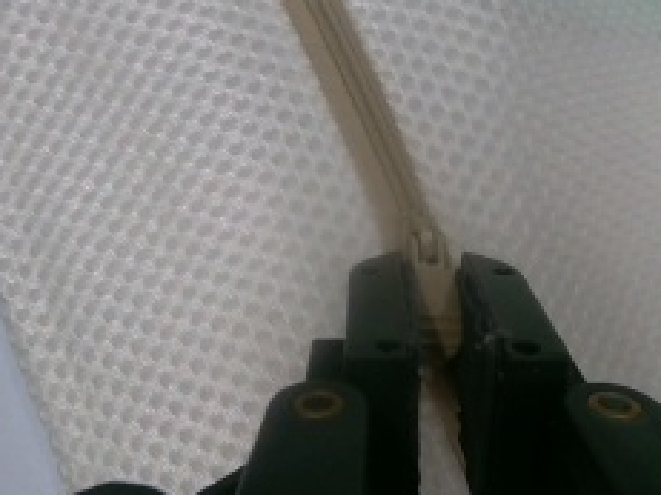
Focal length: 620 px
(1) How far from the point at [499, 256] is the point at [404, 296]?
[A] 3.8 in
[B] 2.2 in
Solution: B
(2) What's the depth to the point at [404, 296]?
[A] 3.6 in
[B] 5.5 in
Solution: A
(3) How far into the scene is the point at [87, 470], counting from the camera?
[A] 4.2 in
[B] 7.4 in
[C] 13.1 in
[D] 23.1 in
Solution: A
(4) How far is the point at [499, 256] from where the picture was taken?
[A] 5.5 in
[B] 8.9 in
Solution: A
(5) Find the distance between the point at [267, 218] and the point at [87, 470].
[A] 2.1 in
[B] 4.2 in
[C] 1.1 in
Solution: A
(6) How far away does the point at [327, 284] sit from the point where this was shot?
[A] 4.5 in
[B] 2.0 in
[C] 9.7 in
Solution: A
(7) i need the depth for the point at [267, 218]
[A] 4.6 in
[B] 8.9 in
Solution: A
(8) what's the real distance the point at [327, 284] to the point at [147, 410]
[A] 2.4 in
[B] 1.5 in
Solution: B
